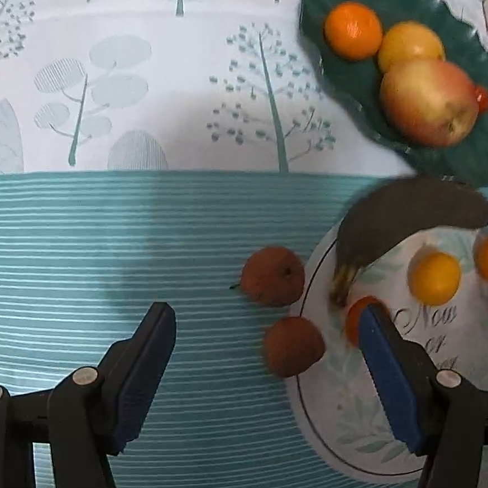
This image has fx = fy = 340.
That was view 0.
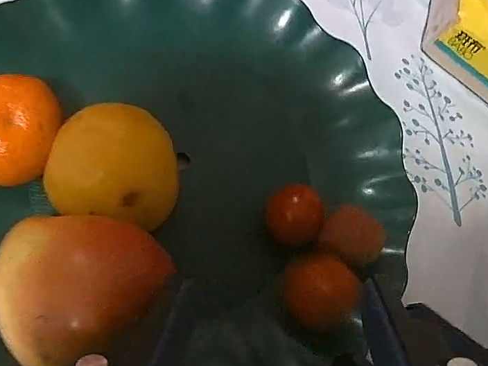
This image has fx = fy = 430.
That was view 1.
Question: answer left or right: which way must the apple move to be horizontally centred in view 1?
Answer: Right

